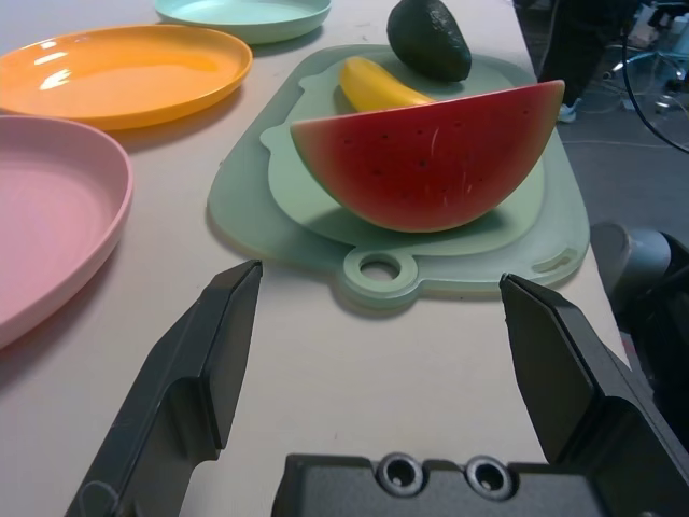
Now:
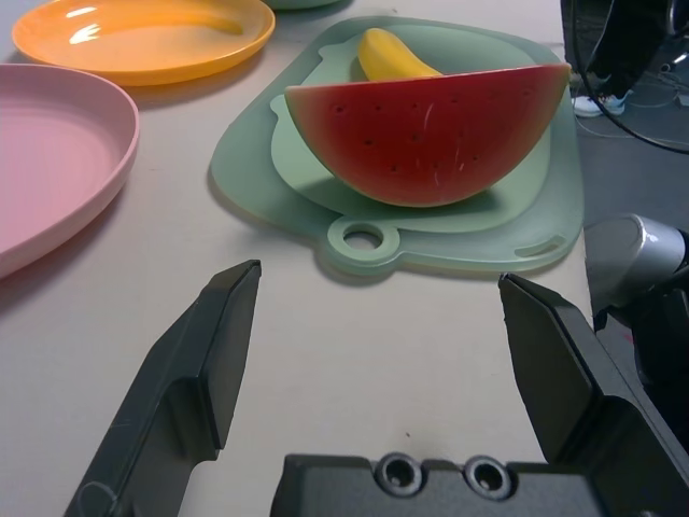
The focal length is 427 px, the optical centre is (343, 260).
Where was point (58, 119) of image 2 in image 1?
[40, 170]
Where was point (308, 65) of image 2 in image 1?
[291, 97]
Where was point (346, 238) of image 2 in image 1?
[362, 270]
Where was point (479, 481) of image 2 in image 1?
on the gripper
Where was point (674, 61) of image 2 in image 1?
[613, 69]
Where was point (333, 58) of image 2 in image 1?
[314, 89]
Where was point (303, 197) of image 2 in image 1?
[311, 232]
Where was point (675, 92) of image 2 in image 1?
[618, 97]
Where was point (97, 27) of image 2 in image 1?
[68, 72]
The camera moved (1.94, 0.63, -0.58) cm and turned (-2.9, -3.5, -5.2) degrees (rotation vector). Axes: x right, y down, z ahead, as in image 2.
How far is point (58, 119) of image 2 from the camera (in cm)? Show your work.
Match in image 1: (40, 170)
Lens distortion: small
Corrected for the turn = (40, 170) rotated by (2.9, 3.5, 5.2) degrees = (84, 126)
Parallax in x = 84 - 58 = 26 px
Pixels from centre = 84 - 343 = -259 px
Depth = (focal length * move right - pixels from centre * move ahead) / parallax = (427 * 1.94 - (-259) * (-0.58)) / 26 = (828.38 - 150.22) / 26 = 678.16 / 26 = 26.1 cm
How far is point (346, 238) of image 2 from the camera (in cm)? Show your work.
Match in image 1: (362, 270)
Lens distortion: small
Corrected for the turn = (362, 270) rotated by (2.9, 3.5, 5.2) degrees = (388, 251)
Parallax in x = 388 - 346 = 42 px
Pixels from centre = 388 - 343 = 45 px
Depth = (focal length * move right - pixels from centre * move ahead) / parallax = (427 * 1.94 - 45 * (-0.58)) / 42 = (828.38 - (-26.1)) / 42 = 854.48 / 42 = 20.3 cm
